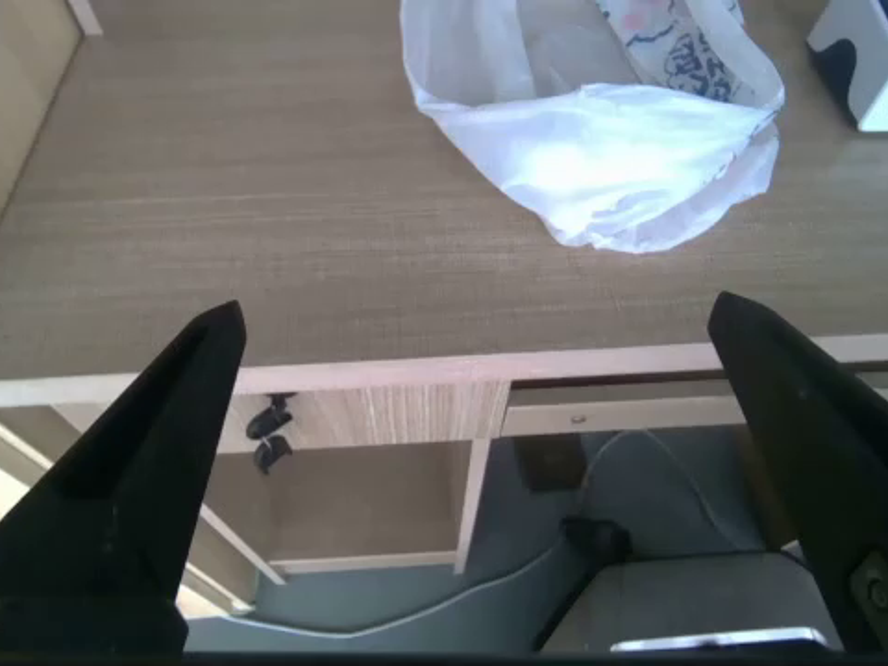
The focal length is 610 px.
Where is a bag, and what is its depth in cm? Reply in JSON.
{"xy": [605, 100], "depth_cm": 30.5}
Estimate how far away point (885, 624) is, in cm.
7.9
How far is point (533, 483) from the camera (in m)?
0.963
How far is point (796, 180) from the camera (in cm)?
39.8
